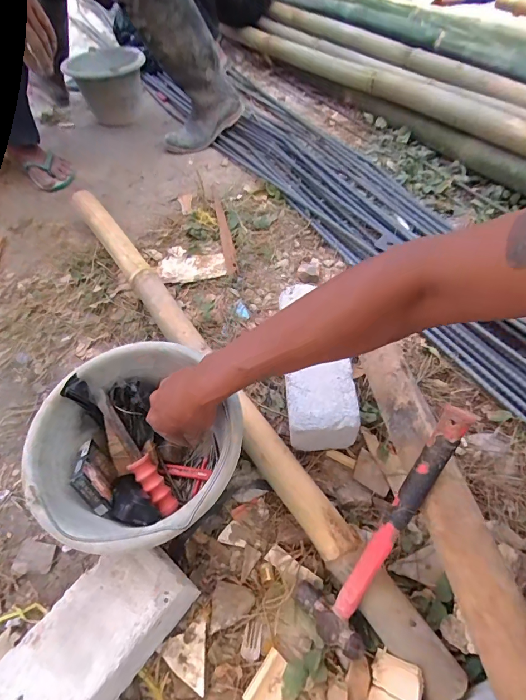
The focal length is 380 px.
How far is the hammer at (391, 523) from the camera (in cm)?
43.4
